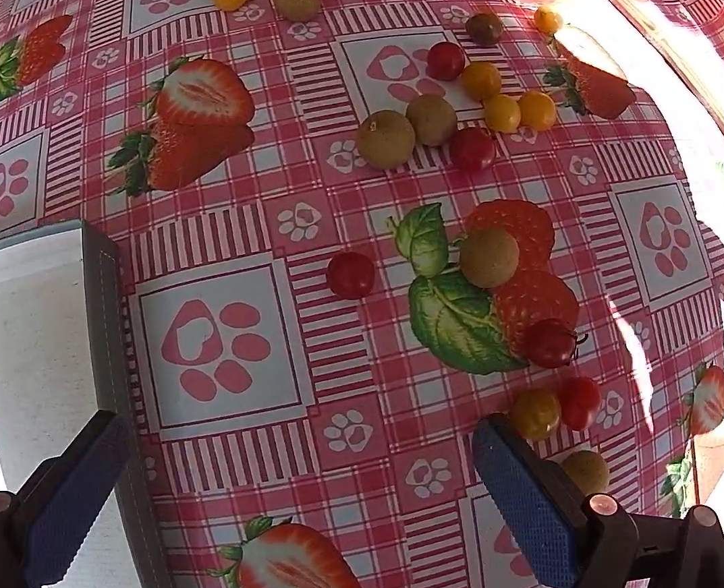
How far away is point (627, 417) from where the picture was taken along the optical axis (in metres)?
0.174

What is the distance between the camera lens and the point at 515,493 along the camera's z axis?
0.086m

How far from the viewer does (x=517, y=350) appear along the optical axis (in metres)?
0.177

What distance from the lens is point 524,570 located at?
0.157m

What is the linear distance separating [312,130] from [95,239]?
4.46 inches

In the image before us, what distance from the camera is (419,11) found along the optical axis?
21.5cm

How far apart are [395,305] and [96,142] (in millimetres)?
180

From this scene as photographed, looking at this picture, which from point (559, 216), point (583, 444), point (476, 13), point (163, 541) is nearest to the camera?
point (163, 541)

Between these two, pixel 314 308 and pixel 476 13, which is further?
pixel 476 13

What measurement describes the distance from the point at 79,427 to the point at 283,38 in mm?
233

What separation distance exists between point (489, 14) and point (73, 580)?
1.245ft

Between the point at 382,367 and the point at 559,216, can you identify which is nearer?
the point at 382,367

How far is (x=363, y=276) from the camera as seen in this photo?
0.168 m

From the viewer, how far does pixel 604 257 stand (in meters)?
0.189

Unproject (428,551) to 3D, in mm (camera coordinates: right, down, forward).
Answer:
(33, 112, 157)

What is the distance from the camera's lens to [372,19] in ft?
0.690

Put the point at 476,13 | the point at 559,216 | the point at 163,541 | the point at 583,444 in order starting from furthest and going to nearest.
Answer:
the point at 476,13, the point at 559,216, the point at 583,444, the point at 163,541

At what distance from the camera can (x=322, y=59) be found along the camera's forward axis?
0.201 metres

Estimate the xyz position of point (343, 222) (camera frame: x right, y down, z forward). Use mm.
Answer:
(-8, -32, 183)

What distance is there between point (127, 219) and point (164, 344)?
0.066m

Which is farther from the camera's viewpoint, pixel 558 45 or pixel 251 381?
pixel 558 45

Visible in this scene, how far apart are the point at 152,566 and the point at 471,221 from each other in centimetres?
20.4

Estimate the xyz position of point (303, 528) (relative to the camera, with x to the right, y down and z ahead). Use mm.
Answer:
(-21, 99, 155)
